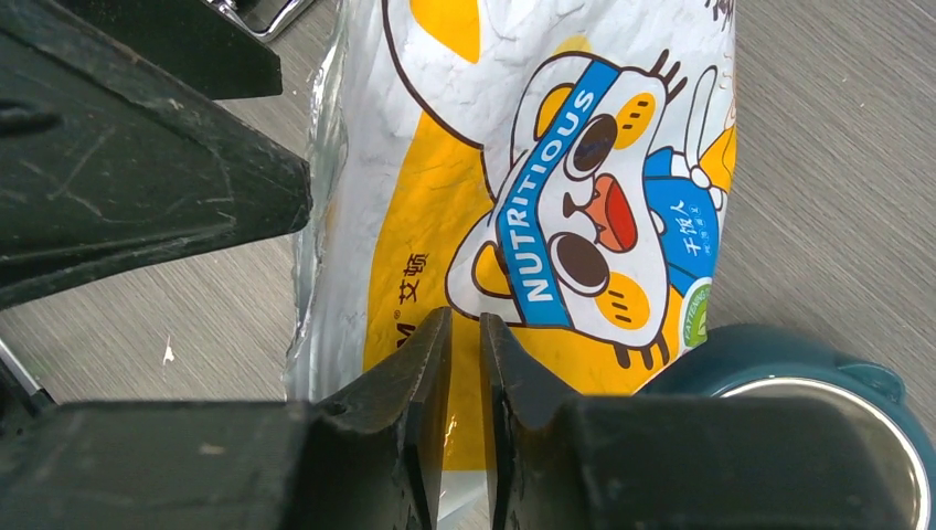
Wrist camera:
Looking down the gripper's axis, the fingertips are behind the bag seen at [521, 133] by 1.8 inches.
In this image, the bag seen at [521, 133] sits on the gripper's right.
